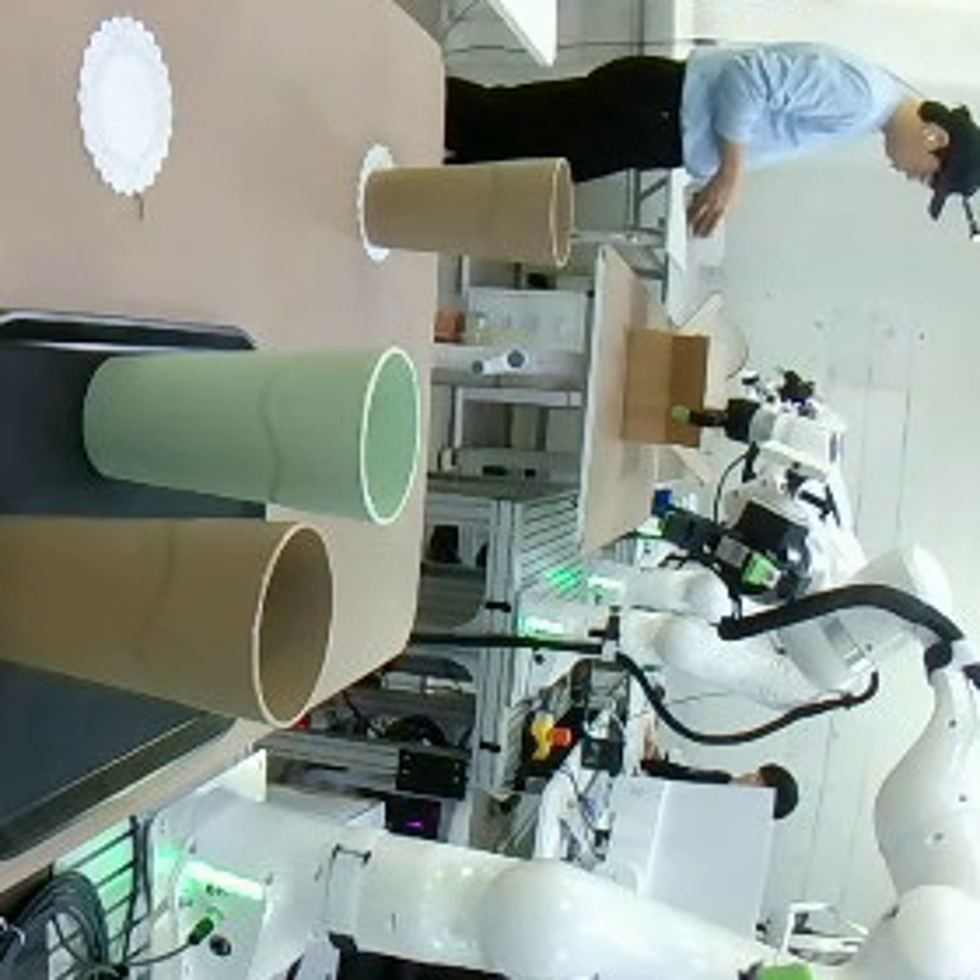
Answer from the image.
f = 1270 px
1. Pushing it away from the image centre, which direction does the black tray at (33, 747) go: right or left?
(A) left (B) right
(A) left
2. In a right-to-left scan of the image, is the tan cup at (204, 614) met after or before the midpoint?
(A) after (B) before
(A) after
